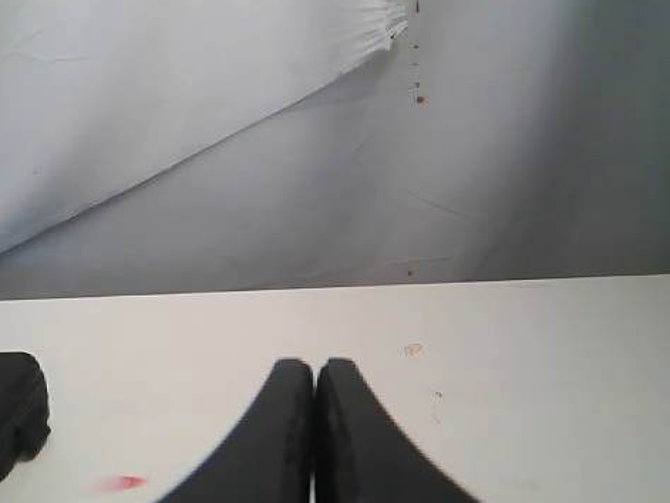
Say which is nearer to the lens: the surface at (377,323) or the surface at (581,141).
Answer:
The surface at (377,323)
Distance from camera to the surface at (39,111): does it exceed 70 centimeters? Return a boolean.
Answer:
True
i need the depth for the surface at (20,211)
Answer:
98.4 centimeters
